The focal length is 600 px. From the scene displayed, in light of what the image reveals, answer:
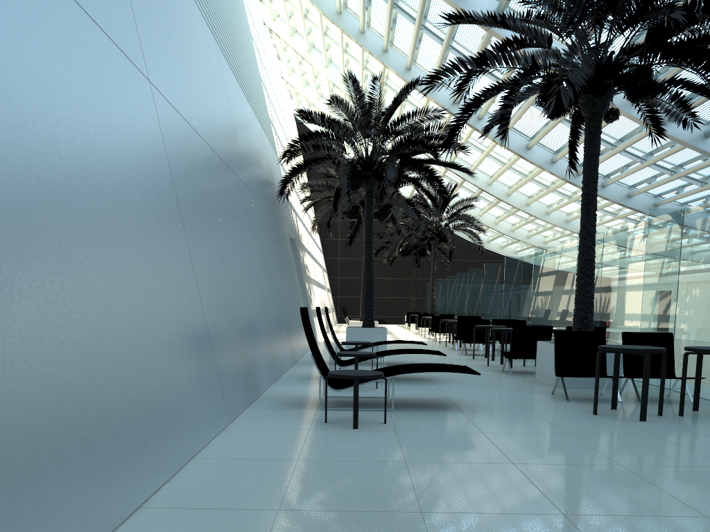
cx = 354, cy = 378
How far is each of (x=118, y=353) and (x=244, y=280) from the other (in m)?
4.92

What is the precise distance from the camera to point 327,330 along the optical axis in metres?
26.2

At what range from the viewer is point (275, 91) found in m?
24.2

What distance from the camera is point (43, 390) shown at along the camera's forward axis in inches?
107

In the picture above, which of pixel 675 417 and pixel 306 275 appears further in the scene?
pixel 306 275

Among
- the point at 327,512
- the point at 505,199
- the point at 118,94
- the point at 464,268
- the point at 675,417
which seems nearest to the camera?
the point at 327,512

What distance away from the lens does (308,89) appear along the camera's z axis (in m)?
31.7

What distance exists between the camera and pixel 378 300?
39.6 m

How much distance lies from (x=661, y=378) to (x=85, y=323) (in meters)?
6.02

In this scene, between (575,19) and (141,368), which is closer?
(141,368)

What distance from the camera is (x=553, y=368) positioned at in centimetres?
911

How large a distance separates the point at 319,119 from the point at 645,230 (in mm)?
7464

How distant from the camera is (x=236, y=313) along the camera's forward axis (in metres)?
7.40

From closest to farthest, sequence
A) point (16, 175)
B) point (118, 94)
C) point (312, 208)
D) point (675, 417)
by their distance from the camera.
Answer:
point (16, 175), point (118, 94), point (675, 417), point (312, 208)

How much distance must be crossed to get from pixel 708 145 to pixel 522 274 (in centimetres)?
530

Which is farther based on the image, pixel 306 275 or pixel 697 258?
pixel 306 275

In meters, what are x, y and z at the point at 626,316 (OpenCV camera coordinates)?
(4.73, -1.09, 10.54)

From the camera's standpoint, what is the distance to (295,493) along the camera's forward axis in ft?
12.4

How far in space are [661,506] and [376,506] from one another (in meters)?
1.72

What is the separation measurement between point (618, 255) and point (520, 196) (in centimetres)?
1675

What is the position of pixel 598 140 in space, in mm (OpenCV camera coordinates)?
(3667, -3597, 9122)

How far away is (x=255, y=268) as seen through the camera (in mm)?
9606

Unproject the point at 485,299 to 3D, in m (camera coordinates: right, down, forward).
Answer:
(4.36, -2.63, 20.15)
